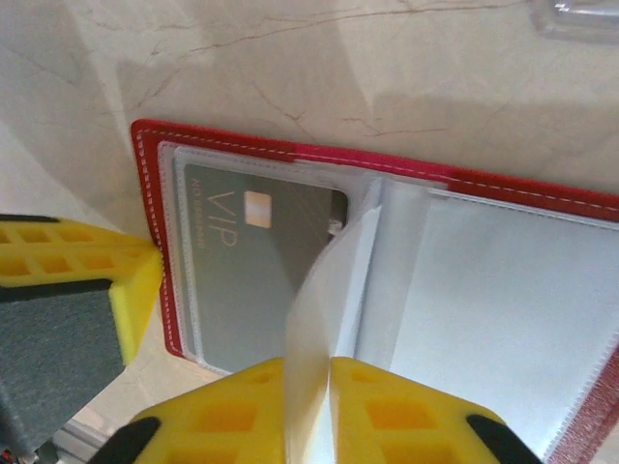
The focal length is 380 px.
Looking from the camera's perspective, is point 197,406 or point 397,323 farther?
point 397,323

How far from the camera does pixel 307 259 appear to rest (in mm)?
118

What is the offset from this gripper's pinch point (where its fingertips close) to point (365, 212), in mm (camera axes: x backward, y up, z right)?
(-8, 41, 14)

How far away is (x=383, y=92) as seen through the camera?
97 mm

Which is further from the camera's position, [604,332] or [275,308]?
[275,308]

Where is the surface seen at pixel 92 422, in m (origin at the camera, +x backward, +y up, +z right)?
(-0.242, -0.122, -0.137)

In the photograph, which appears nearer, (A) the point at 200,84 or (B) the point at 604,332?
(B) the point at 604,332

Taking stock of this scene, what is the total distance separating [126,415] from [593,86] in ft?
0.847

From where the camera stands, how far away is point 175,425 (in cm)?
6.1

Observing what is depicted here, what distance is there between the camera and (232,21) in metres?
0.104

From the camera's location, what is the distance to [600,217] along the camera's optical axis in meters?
0.085

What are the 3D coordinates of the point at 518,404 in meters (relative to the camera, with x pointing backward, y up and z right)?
(-0.111, -0.051, 0.063)

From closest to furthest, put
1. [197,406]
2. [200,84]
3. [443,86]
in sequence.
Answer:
[197,406], [443,86], [200,84]

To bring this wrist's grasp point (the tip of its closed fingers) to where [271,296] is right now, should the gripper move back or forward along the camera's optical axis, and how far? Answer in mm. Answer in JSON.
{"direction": "forward", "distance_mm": 36}

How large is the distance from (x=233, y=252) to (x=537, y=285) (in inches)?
3.52

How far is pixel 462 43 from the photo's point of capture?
0.087 metres

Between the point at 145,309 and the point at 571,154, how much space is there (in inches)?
5.25

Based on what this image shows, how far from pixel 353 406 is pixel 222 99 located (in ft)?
0.301

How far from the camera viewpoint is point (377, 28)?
9.2 centimetres

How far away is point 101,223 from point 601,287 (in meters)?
0.171

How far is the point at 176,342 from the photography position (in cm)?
16.5

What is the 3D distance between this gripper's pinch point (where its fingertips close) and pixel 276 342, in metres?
0.047

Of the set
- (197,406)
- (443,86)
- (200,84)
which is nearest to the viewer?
(197,406)

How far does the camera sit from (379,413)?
69 millimetres

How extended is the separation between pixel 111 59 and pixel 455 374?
14.7 cm

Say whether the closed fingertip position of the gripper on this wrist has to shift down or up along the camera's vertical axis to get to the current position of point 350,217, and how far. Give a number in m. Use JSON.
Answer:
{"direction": "up", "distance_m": 0.039}

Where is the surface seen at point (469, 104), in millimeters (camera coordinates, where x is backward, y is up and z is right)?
(-91, 31, 40)
